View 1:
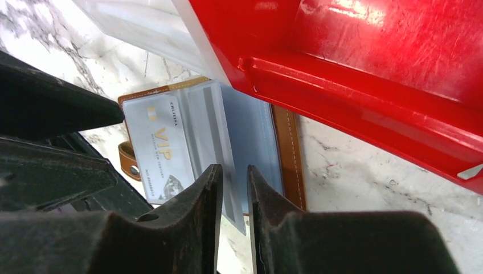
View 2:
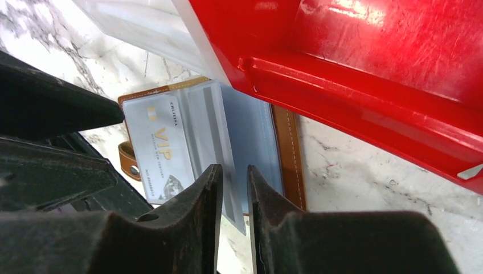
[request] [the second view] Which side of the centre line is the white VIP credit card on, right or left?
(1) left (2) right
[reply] 1
